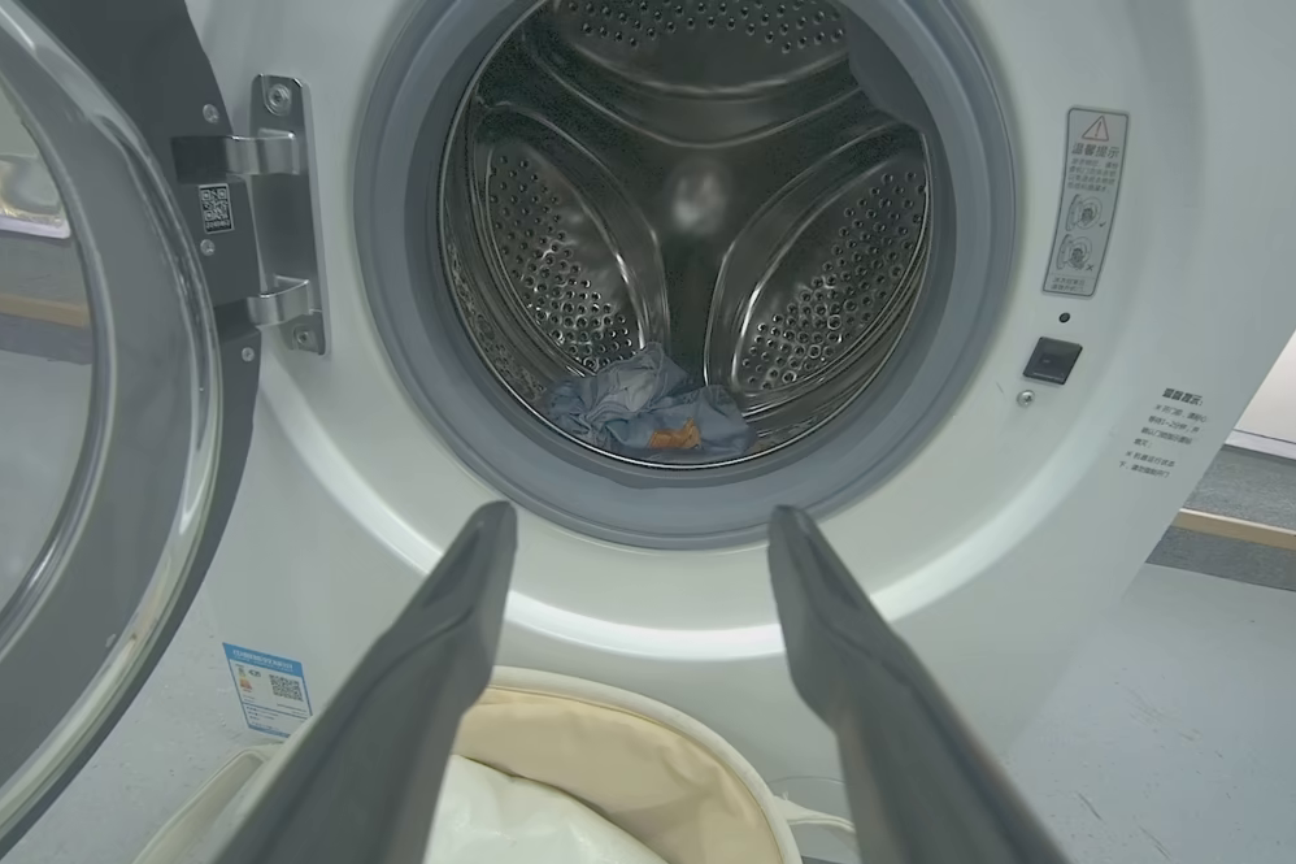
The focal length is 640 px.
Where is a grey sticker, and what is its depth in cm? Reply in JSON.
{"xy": [1097, 127], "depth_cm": 27.1}
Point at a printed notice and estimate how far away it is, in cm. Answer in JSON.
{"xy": [1173, 424], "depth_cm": 31.6}
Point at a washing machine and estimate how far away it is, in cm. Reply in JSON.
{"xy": [959, 222], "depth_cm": 29.6}
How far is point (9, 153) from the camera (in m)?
0.20
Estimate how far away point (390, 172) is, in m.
0.32
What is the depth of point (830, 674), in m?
0.08
